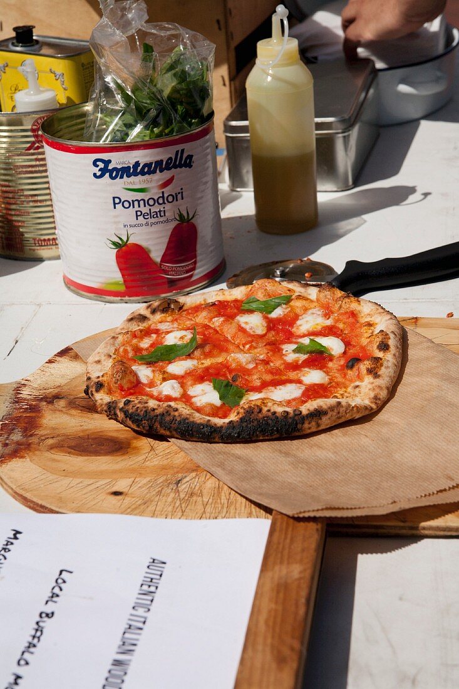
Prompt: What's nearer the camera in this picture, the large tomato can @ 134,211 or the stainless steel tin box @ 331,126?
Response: The large tomato can.

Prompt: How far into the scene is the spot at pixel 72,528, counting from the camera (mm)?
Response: 886 mm.

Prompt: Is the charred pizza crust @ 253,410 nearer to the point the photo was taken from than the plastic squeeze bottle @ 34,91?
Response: Yes.

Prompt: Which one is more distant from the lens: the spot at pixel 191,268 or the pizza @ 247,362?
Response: The spot at pixel 191,268.

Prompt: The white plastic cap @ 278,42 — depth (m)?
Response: 1.216 m.

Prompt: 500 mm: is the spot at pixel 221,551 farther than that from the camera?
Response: Yes.

